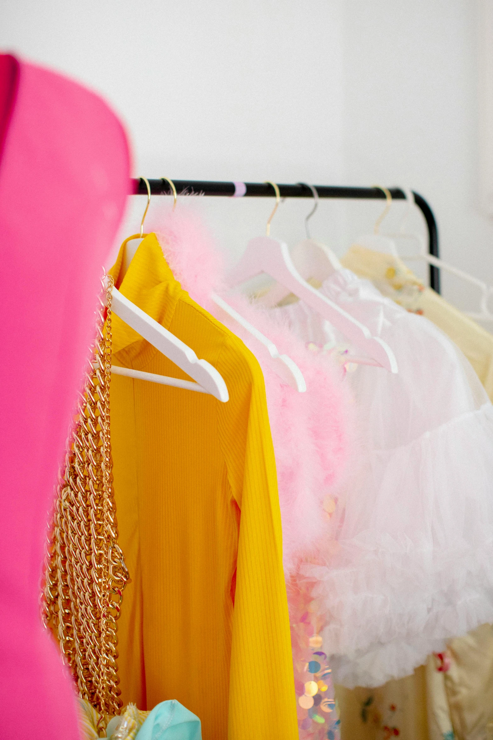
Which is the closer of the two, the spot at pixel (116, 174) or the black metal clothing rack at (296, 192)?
spot at pixel (116, 174)
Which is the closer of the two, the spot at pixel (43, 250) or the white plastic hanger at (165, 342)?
spot at pixel (43, 250)
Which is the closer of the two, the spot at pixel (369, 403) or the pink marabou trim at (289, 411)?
pink marabou trim at (289, 411)
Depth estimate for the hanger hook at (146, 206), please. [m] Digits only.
0.841
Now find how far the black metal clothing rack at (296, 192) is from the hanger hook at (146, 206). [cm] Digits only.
24.8
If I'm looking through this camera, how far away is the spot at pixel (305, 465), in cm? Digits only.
75.5
